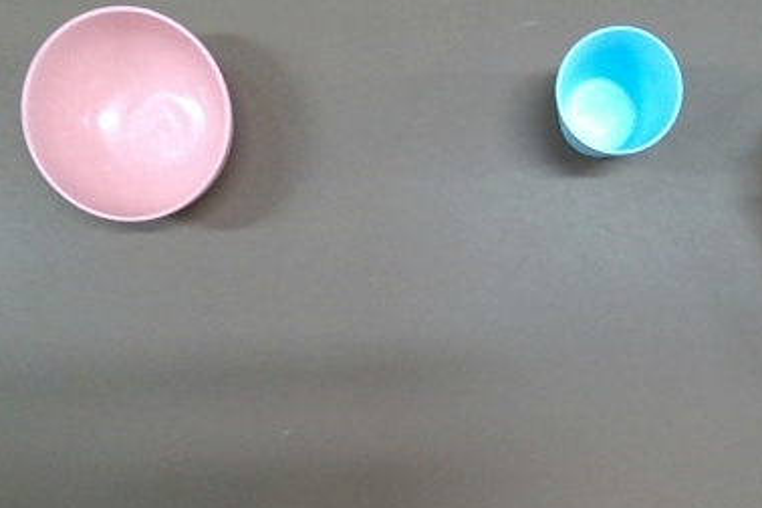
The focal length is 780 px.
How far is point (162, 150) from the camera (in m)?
0.548
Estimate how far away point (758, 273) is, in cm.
56.5
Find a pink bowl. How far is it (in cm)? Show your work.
Position in the image: (125, 101)
Edge pixels: (127, 7), (127, 220)
Size in pixels = 220 - 7 = 213 px
Physical size ≈ 13.8 cm
Depth = focal length × physical size / size in pixels = 780 × 13.8 / 213 = 50.5 cm
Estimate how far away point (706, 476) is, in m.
0.582
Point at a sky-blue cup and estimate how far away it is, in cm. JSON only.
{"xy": [617, 91], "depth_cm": 54.5}
